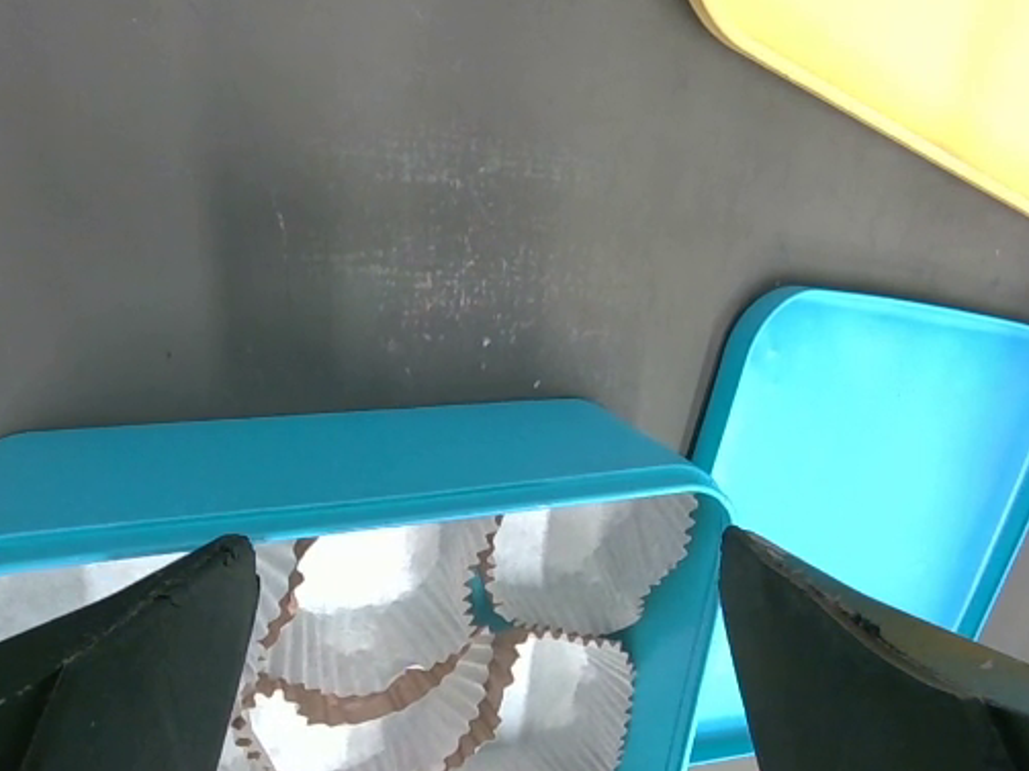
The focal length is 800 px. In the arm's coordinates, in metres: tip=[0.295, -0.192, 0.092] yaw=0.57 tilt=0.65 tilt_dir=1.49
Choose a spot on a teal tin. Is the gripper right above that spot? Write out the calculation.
Teal tin: pixel (305, 457)
Going straight down, the gripper lands at: (441, 504)
Offset right in the picture ≈ -0.022 m
Offset up in the picture ≈ 0.006 m
Picture right, in the arm's axes = (cos(yaw), sin(yaw)) = (cos(0.57), sin(0.57)) = (0.842, 0.540)
Picture up, in the arm's axes = (-sin(yaw), cos(yaw)) = (-0.540, 0.842)
Move = offset right * picture right + offset up * picture up = -0.022 * (0.842, 0.540) + 0.006 * (-0.540, 0.842) = (-0.022, -0.007) m
Goal = tip + move = (0.295, -0.192) + (-0.022, -0.007) = (0.273, -0.199) m
Length of the move = sqrt((-0.022)^2 + (-0.007)^2) = 0.023 m
Lined up (within 0.02 m)? 0.023 >= 0.02, so no
